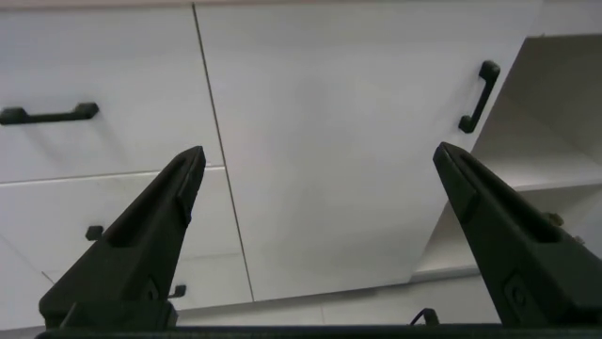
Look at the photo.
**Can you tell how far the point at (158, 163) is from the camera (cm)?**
I'd estimate 43.8 cm.

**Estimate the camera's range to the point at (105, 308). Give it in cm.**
6.3 cm.

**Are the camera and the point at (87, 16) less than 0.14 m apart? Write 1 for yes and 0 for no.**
0

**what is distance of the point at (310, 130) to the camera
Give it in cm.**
It's roughly 43.5 cm from the lens.

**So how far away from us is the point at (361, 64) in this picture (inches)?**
It's roughly 15.0 in from the lens.

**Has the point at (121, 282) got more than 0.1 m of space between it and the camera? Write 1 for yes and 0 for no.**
0

